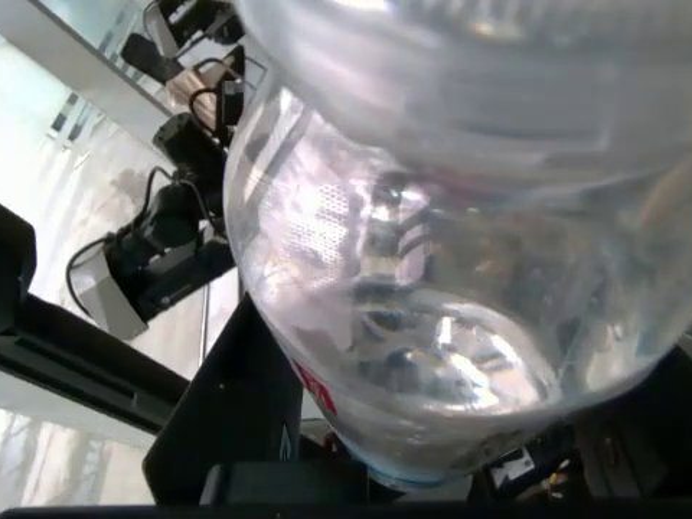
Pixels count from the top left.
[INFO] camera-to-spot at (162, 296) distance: 76.6 centimetres
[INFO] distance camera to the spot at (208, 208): 67.2 centimetres
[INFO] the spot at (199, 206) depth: 67.8 centimetres
